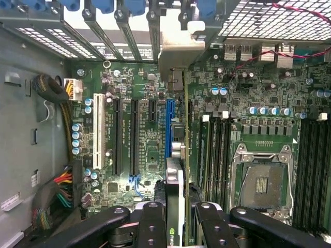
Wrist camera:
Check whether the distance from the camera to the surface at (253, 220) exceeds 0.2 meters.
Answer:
no
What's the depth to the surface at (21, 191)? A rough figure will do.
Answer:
0.17 meters
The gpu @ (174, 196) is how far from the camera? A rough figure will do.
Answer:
0.13 meters
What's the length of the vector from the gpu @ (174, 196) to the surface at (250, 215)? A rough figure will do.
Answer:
0.05 meters
